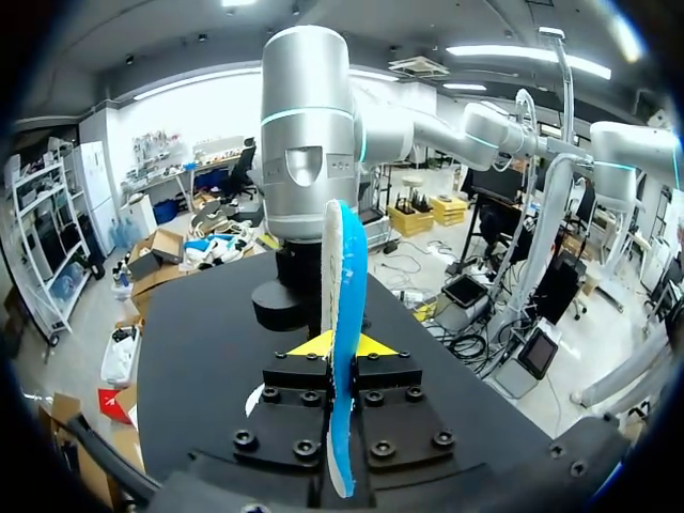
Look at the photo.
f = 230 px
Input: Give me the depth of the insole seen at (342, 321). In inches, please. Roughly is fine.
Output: I'd estimate 3 in.
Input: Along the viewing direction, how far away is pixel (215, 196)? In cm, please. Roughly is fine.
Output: It's 331 cm away.
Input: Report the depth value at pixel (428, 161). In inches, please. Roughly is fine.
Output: That's 224 in.
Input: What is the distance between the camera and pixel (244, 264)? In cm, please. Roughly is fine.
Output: Maybe 69 cm.
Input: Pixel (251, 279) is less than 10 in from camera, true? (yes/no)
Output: no
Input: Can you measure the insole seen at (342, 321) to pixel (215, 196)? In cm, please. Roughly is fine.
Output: Just about 401 cm.
